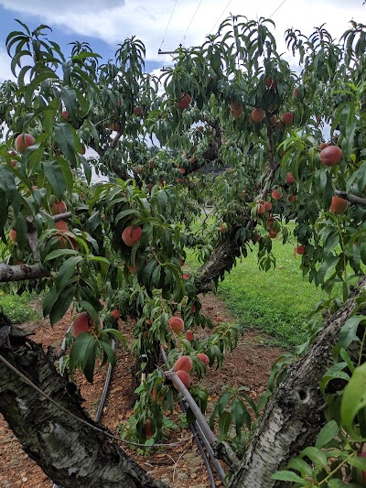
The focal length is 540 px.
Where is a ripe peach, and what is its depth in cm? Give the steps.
Pixel: (83, 324)
Edge pixels: (71, 328), (100, 319)
Size in pixels = √((100 - 71)² + (328 - 319)²) = 30 px
Actual size ≈ 8.1 cm
Depth = focal length × actual size / size in pixels = 540 × 8.1 / 30 = 145.8 cm
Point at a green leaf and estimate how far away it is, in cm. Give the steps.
Pixel: (66, 140)
Edge pixels: (60, 123), (74, 165)
Size in pixels = √((74 - 60)² + (165 - 123)²) = 44 px
Actual size ≈ 11.1 cm
Depth = focal length × actual size / size in pixels = 540 × 11.1 / 44 = 136.2 cm
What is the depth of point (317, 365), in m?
1.396
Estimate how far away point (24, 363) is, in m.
1.443
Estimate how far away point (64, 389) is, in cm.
148.6
